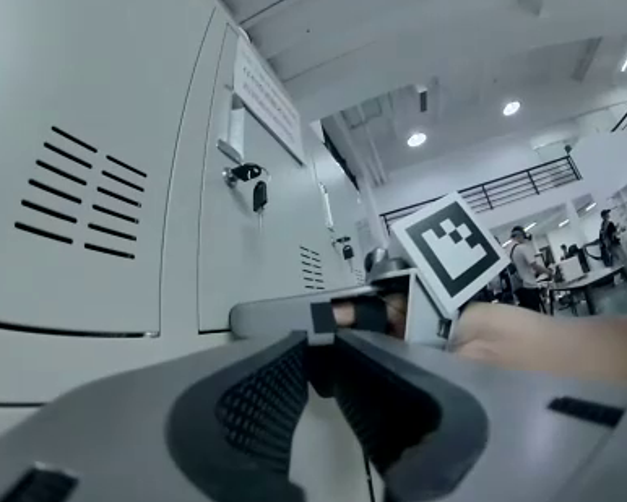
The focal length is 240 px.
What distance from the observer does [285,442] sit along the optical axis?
9.9 cm

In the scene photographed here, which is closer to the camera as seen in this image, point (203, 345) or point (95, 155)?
point (95, 155)

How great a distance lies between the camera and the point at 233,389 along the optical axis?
2.69 inches

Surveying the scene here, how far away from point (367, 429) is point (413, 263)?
0.311ft

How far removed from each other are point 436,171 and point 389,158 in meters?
1.274

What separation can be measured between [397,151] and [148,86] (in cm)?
599.4

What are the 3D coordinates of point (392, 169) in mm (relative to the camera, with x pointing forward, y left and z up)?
(5909, -2037, 2064)

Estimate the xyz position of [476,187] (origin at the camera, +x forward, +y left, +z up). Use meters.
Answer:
(5.123, -3.943, 1.435)

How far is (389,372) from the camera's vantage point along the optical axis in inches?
3.13

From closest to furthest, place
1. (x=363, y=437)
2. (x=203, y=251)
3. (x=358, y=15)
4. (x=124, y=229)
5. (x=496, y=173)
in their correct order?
(x=363, y=437), (x=124, y=229), (x=203, y=251), (x=358, y=15), (x=496, y=173)

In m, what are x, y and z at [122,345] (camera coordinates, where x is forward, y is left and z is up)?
(0.108, 0.098, -0.052)

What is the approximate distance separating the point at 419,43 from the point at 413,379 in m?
1.819

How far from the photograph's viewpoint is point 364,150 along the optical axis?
513.2cm

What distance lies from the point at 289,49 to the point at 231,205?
1.549m

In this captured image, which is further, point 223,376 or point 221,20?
point 221,20

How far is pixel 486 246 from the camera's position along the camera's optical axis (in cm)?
14.8

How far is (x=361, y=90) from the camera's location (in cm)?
130.2

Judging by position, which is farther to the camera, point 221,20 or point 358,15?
point 358,15

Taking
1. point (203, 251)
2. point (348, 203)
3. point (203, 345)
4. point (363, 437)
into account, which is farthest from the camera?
point (348, 203)

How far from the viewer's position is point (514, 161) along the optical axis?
4.736m

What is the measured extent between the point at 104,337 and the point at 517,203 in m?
7.057

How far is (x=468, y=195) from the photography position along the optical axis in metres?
5.277

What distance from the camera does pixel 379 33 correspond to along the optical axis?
3.684ft
